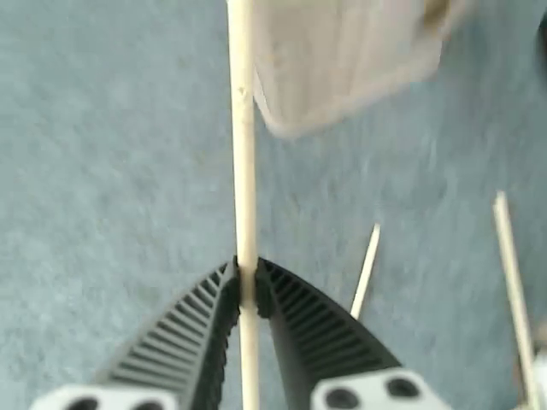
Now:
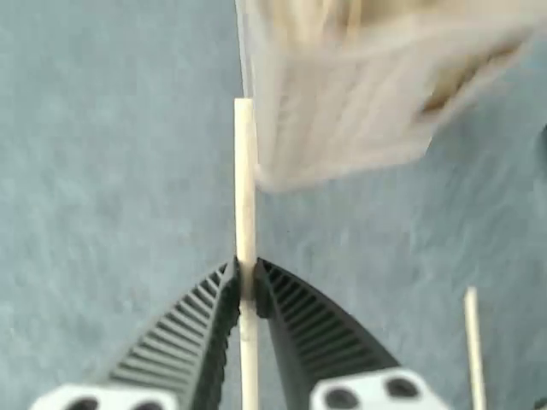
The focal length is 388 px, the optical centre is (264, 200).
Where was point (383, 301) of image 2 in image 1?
[412, 221]
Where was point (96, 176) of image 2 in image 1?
[126, 153]
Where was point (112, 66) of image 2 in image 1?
[117, 47]
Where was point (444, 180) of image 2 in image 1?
[458, 92]
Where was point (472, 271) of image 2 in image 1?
[498, 177]
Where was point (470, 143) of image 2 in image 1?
[481, 49]
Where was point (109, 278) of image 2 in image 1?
[159, 241]
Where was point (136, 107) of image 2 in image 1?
[147, 81]
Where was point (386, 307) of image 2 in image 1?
[416, 225]
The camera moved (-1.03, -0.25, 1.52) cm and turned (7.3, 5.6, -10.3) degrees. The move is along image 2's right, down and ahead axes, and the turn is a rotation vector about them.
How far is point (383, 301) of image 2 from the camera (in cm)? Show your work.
Match in image 1: (412, 221)
Lens distortion: small
With the camera's turn undone = (412, 221) rotated by (-7.3, -5.6, 10.3) degrees = (362, 292)
Parallax in x = 362 − 383 = -21 px
Pixels from centre = 362 − 264 = 98 px
Depth = (focal length × move right − pixels from centre × move ahead) / parallax = (388 × (-1.03) − 98 × 1.52) / (-21) = (-399.64 − 148.96) / (-21) = -548.6 / (-21) = 26.1 cm
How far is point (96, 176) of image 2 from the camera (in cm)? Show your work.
Match in image 1: (126, 153)
Lens distortion: small
With the camera's turn undone = (126, 153) rotated by (-7.3, -5.6, 10.3) degrees = (90, 174)
Parallax in x = 90 − 96 = -6 px, too small to triangulate
Depth ≈ 24.5 cm
